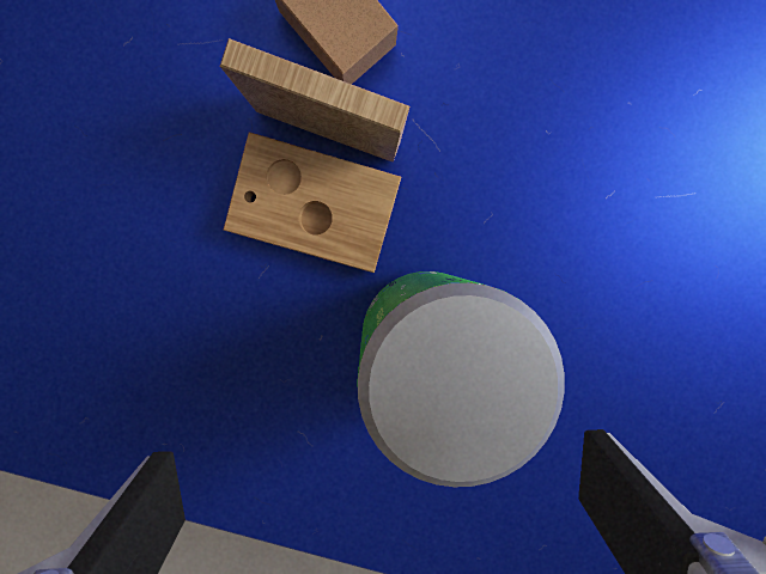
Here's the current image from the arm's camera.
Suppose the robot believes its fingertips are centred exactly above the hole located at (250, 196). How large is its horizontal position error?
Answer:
about 4.4 inches
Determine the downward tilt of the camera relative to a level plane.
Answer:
about 85 degrees
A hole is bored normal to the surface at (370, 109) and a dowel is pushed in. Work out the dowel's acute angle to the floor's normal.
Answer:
about 0 degrees
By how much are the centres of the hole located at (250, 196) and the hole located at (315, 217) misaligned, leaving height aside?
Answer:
about 1.4 inches
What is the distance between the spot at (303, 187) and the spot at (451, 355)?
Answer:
about 5.3 inches
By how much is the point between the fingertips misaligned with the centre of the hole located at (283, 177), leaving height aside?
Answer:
about 4.4 inches
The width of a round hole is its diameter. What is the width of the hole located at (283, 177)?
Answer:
about 0.7 inches
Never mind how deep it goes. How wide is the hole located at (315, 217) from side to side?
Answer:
about 0.7 inches
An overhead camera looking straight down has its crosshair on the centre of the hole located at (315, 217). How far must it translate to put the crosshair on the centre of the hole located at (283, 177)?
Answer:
about 1.1 inches
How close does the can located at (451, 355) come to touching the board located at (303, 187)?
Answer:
about 0.4 inches
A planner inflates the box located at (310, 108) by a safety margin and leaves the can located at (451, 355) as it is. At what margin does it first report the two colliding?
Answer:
about 2.5 inches
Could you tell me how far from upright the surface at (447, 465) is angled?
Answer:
about 90 degrees
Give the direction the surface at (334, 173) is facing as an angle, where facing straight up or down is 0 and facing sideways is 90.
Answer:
about 0 degrees
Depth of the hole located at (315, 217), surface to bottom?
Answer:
about 0.4 inches
